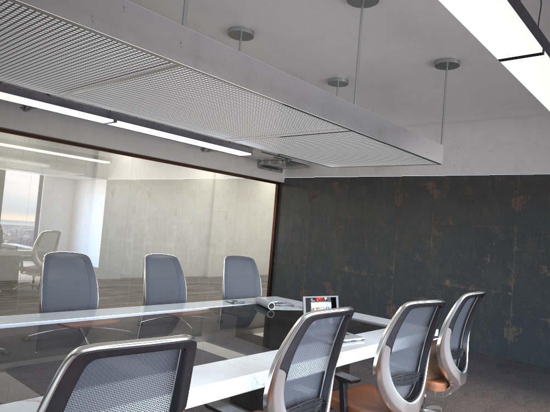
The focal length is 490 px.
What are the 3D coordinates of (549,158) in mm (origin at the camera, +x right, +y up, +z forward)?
(3682, 641, 6526)

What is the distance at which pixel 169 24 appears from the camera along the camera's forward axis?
2.41 m

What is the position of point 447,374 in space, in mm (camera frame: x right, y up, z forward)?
(1276, -1250, 3602)

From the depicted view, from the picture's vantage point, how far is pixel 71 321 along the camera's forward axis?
3.37m

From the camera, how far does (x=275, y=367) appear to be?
7.05ft

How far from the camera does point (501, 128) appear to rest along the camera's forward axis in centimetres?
697

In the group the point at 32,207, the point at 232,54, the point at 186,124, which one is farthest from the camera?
the point at 32,207

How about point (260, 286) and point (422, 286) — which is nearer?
point (260, 286)

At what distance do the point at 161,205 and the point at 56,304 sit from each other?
379cm

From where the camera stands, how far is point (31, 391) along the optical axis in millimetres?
2019

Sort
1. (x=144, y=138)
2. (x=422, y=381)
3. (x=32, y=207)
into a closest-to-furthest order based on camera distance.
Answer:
(x=422, y=381) < (x=32, y=207) < (x=144, y=138)

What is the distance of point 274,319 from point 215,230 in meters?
4.53

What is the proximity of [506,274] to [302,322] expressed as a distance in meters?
5.58

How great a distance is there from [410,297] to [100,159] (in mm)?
5098

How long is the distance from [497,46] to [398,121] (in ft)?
17.8

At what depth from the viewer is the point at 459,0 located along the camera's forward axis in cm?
191

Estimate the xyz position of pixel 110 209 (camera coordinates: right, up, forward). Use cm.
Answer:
(-235, -5, 696)

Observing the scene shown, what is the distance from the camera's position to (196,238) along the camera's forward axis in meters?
8.15

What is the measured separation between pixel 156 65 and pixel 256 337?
1.90 m

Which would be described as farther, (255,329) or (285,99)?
(255,329)

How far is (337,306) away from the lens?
375 centimetres

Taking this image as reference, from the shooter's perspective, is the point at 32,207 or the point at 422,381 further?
the point at 32,207

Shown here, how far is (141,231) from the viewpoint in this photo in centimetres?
735
